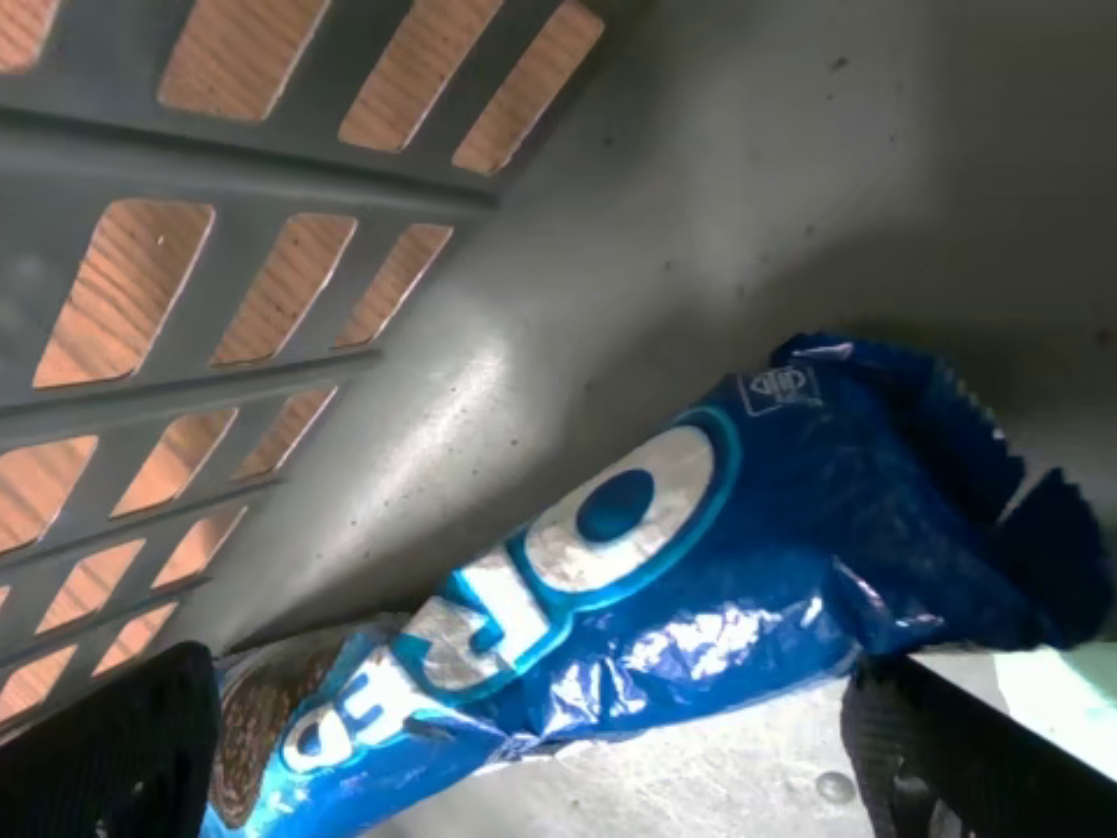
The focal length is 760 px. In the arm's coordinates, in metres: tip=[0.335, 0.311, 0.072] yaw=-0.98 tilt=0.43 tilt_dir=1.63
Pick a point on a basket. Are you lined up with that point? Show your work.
Basket: at (126, 399)
Where the gripper would land: (528, 677)
Offset right in the picture ≈ -0.055 m
Offset up in the picture ≈ 0.033 m
Picture right, in the arm's axes = (cos(yaw), sin(yaw)) = (cos(-0.98), sin(-0.98)) = (0.557, -0.830)
Picture up, in the arm's axes = (-sin(yaw), cos(yaw)) = (0.830, 0.557)
Move = offset right × picture right + offset up × picture up = -0.055 × (0.557, -0.830) + 0.033 × (0.830, 0.557) = (-0.003, 0.064) m
Target = tip + move = (0.335, 0.311) + (-0.003, 0.064) = (0.332, 0.375) m
Length of the move = √((-0.003)² + 0.064²) = 0.064 m
Lined up (within 0.02 m)? 0.064 ≥ 0.02, so no
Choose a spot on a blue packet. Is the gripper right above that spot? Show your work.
Blue packet: at (662, 580)
Where the gripper would land: (528, 677)
Offset right in the picture ≈ 0.016 m
Offset up in the picture ≈ 0.015 m
Picture right, in the arm's axes = (cos(yaw), sin(yaw)) = (cos(-0.98), sin(-0.98)) = (0.557, -0.830)
Picture up, in the arm's axes = (-sin(yaw), cos(yaw)) = (0.830, 0.557)
Move = offset right × picture right + offset up × picture up = 0.016 × (0.557, -0.830) + 0.015 × (0.830, 0.557) = (0.021, -0.005) m
Target = tip + move = (0.335, 0.311) + (0.021, -0.005) = (0.356, 0.306) m
Length of the move = √(0.021² + (-0.005)²) = 0.022 m
Lined up (within 0.02 m)? 0.022 ≥ 0.02, so no
